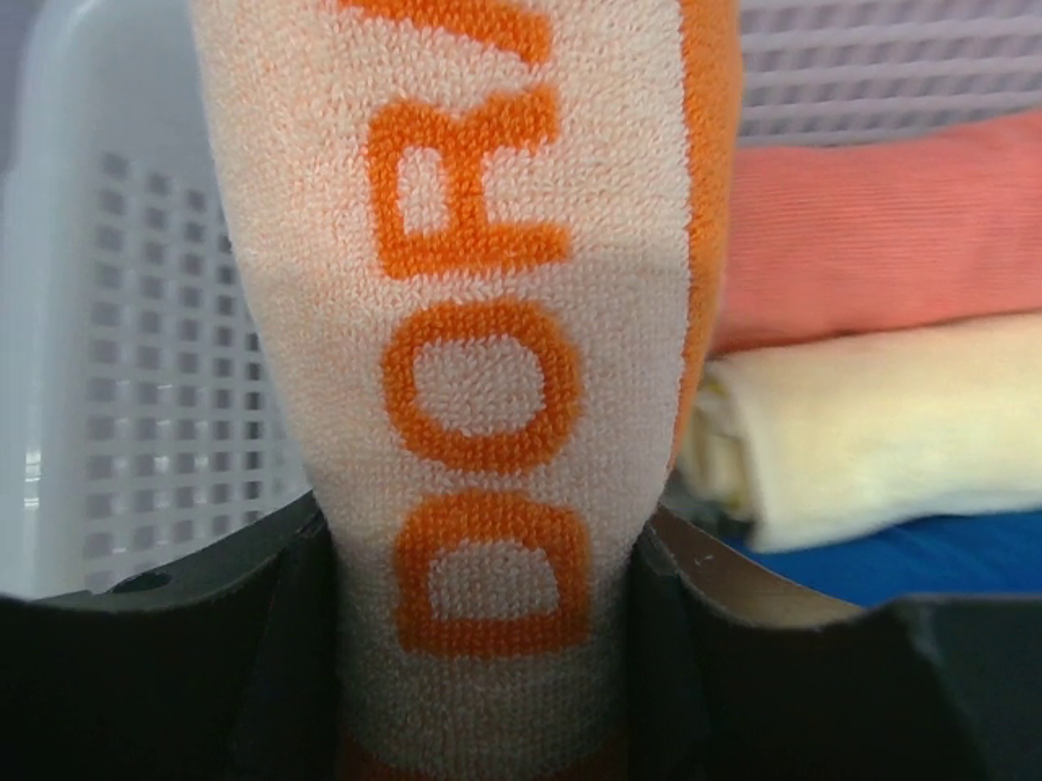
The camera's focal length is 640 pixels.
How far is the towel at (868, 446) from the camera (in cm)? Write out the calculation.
Real size ≈ 5.6 cm
Edges: (853, 336), (879, 528)
Size in the image = √((879 - 853)² + (528 - 336)²) = 194 px
Depth = focal length · real size / size in the image = 640 · 5.6 / 194 = 18.5 cm
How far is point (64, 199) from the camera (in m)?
0.15
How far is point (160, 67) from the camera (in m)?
0.16
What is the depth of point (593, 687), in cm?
9.5
